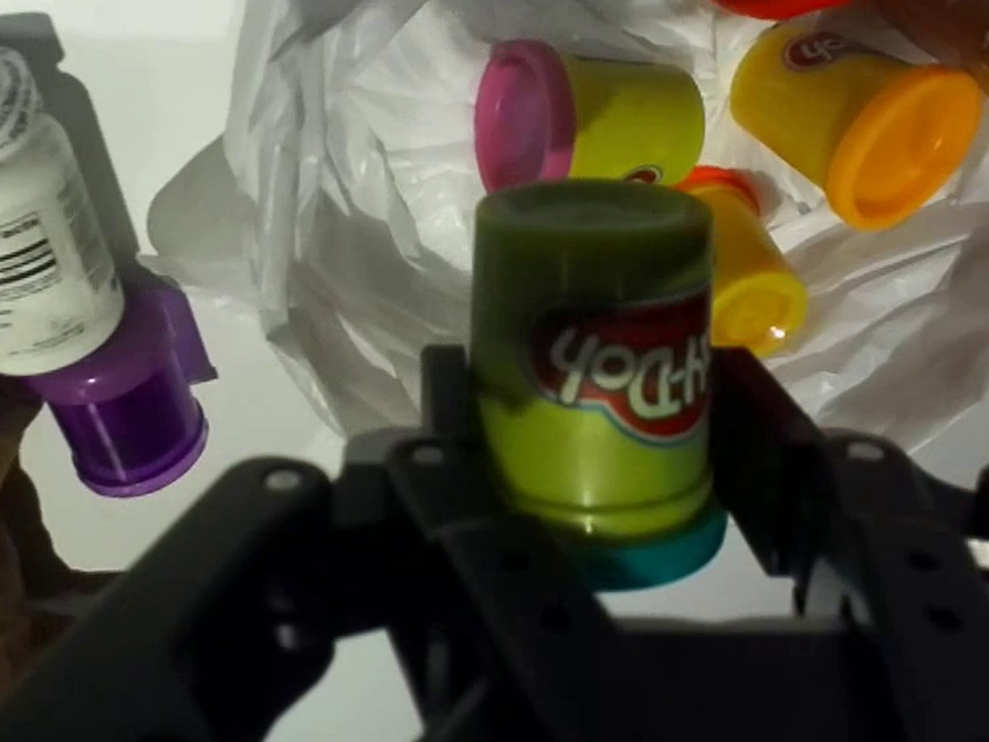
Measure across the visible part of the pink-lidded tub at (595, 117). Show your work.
Actual size ≈ 6.8 cm
Edges: (474, 116), (703, 108)
Size in pixels = sqrt((703 - 474)^2 + (116 - 108)^2) = 229 px
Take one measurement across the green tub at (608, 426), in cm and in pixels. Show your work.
Actual size ≈ 3.5 cm
Edges: (474, 389), (710, 380)
Size in pixels = sqrt((710 - 474)^2 + (389 - 380)^2) = 236 px
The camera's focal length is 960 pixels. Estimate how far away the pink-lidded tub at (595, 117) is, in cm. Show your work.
Distance = focal length * actual size / size in pixels = 960 * 6.8 / 229 = 28.5 cm
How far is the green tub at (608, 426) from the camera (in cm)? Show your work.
Distance = focal length * actual size / size in pixels = 960 * 3.5 / 236 = 14.2 cm
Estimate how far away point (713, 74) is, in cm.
30.9
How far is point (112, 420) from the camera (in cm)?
29.4
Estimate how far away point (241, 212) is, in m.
0.313
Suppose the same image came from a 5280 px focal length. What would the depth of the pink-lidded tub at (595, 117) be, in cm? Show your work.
Distance = focal length * actual size / size in pixels = 5280 * 6.8 / 229 = 156.8 cm
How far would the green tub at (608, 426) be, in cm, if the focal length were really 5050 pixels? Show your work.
Distance = focal length * actual size / size in pixels = 5050 * 3.5 / 236 = 74.9 cm
